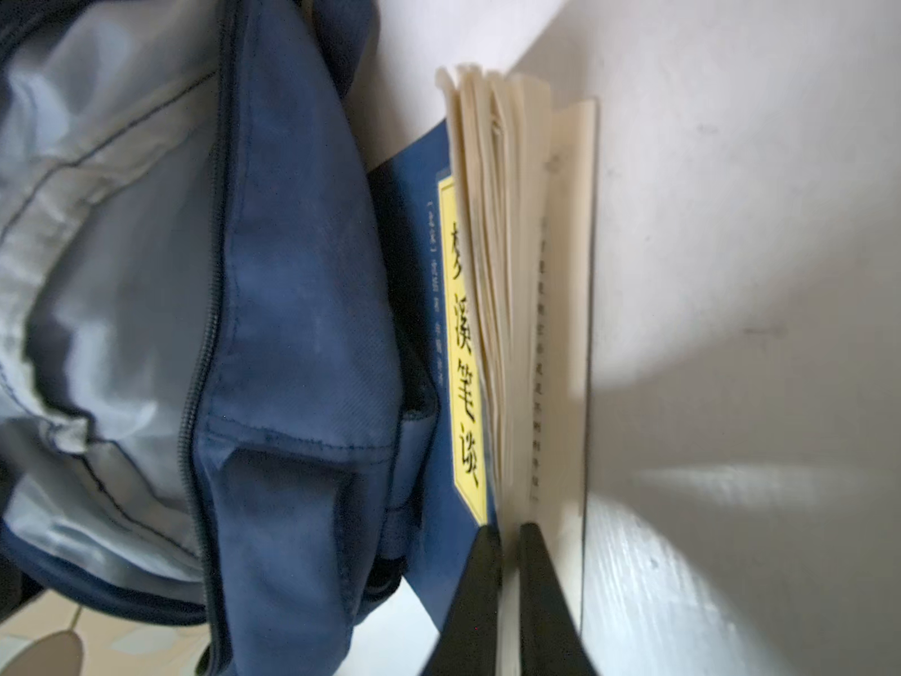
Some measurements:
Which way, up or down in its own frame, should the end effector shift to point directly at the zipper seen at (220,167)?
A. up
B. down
A
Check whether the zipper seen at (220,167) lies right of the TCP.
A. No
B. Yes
A
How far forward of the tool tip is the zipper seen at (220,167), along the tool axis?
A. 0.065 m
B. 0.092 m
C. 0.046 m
A
